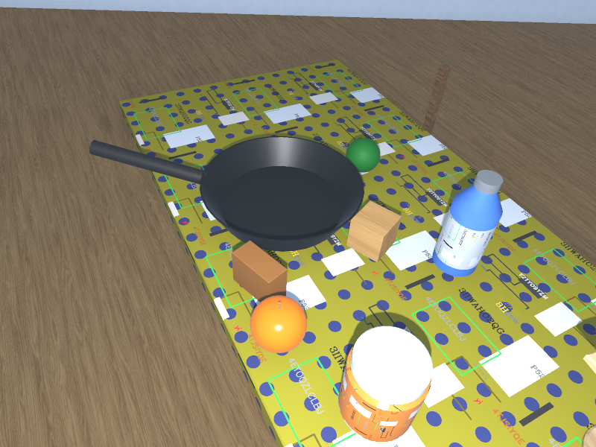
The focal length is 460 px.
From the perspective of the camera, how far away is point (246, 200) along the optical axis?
70.8 centimetres

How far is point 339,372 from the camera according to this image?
0.517 m

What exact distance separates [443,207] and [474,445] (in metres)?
0.363

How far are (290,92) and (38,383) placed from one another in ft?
3.984

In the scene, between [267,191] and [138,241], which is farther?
[138,241]

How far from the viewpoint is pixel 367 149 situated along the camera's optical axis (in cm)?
73.8

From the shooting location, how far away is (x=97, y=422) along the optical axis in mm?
1375

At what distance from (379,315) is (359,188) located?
201mm

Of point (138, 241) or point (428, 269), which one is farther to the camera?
point (138, 241)

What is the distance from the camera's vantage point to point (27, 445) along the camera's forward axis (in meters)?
1.318

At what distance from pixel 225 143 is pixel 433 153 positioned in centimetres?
37.1

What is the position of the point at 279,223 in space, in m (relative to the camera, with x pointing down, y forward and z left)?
(-0.001, 0.676, 0.028)

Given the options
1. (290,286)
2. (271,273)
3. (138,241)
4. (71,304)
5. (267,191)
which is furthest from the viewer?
(138,241)

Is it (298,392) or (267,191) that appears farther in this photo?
(267,191)

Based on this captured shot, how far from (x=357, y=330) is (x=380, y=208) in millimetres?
177

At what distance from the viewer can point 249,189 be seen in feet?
2.383

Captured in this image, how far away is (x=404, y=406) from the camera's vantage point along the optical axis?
410 mm

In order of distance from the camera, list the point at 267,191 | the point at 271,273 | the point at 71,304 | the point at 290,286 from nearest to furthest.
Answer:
the point at 271,273 < the point at 290,286 < the point at 267,191 < the point at 71,304

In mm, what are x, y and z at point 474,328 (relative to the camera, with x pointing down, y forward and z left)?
(128, 568, -217)

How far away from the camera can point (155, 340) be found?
5.175 feet

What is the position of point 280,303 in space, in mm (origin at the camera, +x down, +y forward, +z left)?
(86, 495, 19)

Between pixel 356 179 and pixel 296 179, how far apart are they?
0.339 feet

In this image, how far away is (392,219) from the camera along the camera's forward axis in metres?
0.626
